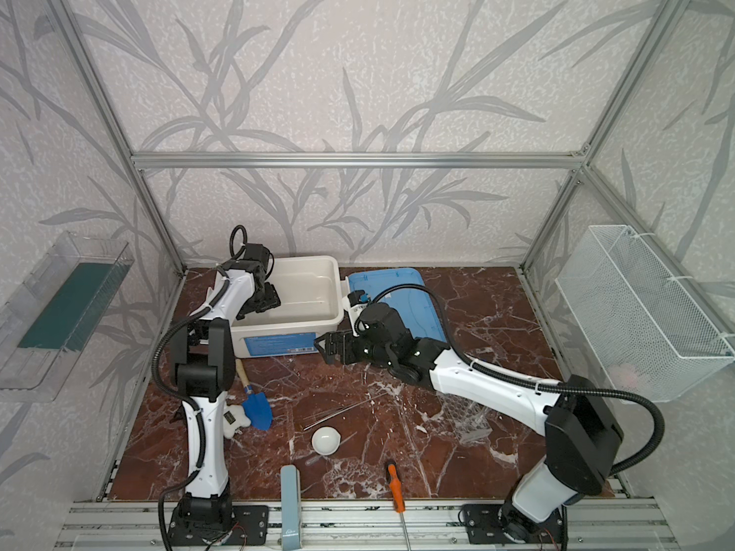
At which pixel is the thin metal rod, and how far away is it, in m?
(373, 395), 0.942 m
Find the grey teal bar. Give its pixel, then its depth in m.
(290, 475), 0.763 m
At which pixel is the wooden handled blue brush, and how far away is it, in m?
(257, 405), 0.918 m
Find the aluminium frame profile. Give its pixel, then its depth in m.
(139, 161), 0.955 m
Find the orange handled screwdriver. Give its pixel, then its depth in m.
(392, 468), 0.805 m
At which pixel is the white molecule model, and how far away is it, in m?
(233, 417), 0.862 m
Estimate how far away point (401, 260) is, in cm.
127.4
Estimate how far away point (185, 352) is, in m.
0.596
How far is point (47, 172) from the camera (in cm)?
71.7
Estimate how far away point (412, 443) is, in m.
0.864
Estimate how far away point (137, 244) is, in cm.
103.8
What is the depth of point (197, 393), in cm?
62.3
